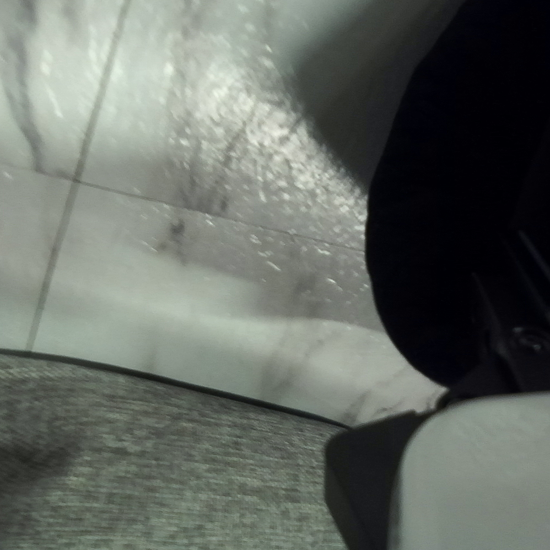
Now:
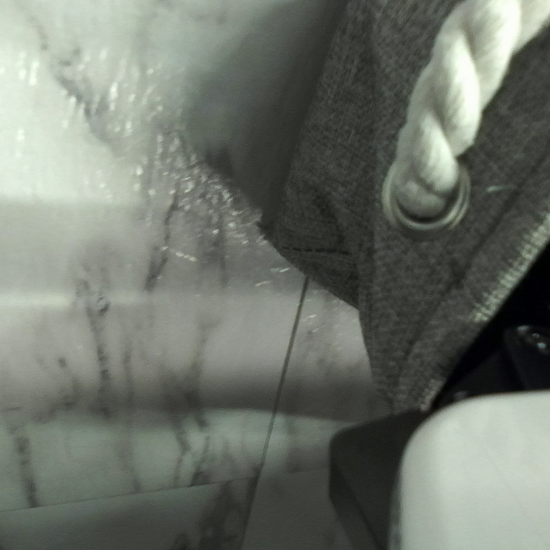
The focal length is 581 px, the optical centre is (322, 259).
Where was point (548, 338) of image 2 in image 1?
on the gripper
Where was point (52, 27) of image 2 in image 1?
out of view
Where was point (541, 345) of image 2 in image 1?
on the gripper
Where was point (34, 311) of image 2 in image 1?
out of view
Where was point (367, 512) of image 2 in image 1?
on the gripper
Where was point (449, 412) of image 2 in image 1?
on the gripper
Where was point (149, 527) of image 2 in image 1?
out of view
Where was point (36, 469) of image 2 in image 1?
out of view
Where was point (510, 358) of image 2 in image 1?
on the gripper
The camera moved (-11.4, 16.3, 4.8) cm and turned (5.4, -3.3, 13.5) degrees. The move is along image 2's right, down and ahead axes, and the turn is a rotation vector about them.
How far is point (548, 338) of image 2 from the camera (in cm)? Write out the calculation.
Match in image 1: it moves with the camera, so can't triangulate
Depth by eye ≈ 11.3 cm
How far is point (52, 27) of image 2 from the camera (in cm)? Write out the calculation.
Match in image 1: out of view, so can't triangulate
Depth by eye ≈ 17.0 cm
